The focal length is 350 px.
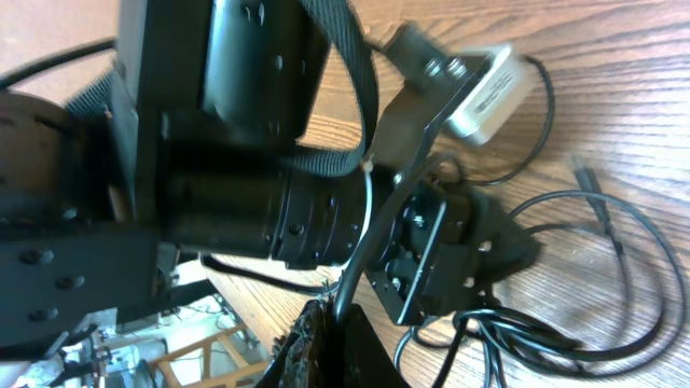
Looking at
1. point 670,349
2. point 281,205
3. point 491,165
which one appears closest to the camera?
point 281,205

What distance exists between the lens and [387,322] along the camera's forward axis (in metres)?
0.416

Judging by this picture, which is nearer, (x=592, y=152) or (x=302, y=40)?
(x=302, y=40)

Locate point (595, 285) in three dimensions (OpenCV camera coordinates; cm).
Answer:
(19.3, 7.1, 26.3)

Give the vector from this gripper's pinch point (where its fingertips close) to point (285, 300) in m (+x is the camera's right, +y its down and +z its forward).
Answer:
(-0.094, 0.145, 0.486)

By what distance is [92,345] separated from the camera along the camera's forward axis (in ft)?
6.710

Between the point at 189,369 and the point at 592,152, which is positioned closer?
the point at 592,152

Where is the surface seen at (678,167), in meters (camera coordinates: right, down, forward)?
(0.223, -0.016, 0.230)

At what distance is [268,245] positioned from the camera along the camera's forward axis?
149 mm

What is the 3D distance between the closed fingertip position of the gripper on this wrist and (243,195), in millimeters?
68

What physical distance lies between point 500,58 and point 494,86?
1.2 centimetres

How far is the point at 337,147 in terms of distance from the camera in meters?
0.482

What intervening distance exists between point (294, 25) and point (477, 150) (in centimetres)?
26.7

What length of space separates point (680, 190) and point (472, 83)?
187 mm

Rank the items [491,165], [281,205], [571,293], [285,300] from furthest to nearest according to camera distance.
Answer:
[285,300], [491,165], [571,293], [281,205]

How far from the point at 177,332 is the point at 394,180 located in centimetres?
288.8

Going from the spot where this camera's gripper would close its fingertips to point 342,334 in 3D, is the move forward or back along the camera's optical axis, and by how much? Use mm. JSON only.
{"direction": "back", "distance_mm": 17}

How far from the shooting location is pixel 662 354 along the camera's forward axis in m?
0.236

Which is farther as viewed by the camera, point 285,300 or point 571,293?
point 285,300

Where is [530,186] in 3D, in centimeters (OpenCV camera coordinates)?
(16.2, -0.4, 29.8)

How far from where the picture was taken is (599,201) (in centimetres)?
26.1

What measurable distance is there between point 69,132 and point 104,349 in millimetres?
2531

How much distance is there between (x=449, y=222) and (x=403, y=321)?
0.050m

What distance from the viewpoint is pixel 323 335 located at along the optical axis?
0.241 feet

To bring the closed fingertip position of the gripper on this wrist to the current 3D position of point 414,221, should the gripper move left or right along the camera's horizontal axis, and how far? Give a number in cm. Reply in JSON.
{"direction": "right", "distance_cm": 3.4}

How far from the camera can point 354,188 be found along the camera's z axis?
15.9cm

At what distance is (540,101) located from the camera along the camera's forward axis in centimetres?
29.2
